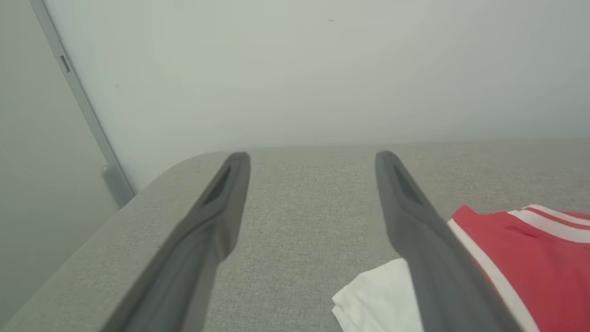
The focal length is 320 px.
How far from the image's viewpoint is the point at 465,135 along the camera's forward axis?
0.601 metres

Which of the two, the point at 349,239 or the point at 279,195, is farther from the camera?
the point at 279,195

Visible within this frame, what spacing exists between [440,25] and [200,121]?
1.776 ft

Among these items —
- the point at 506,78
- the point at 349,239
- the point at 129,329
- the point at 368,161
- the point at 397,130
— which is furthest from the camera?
the point at 397,130

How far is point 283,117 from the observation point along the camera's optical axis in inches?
26.93

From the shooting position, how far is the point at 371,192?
0.357m

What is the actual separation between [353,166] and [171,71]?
48.5 cm

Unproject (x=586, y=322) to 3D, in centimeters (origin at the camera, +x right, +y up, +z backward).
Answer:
(16.3, -8.9, -16.5)

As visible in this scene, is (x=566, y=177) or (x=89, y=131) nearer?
(x=566, y=177)

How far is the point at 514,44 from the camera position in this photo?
1.617ft

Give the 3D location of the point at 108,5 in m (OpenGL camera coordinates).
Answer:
(-0.378, 0.325, -0.641)

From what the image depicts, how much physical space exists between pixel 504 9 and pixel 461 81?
13.5cm

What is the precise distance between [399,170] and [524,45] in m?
0.575

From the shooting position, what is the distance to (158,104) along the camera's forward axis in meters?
0.748

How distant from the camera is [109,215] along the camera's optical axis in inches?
34.21

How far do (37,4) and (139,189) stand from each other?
19.13 inches

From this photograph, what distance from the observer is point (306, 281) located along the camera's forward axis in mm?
274

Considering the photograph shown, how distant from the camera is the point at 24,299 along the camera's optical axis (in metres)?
0.669

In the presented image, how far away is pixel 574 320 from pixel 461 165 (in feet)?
0.735

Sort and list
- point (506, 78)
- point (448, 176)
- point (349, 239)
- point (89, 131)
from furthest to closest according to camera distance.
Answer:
point (89, 131)
point (506, 78)
point (448, 176)
point (349, 239)

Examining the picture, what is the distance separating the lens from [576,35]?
1.514ft

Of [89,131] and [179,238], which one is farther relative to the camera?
[89,131]

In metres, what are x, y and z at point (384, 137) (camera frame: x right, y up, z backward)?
(0.184, 0.059, -0.645)
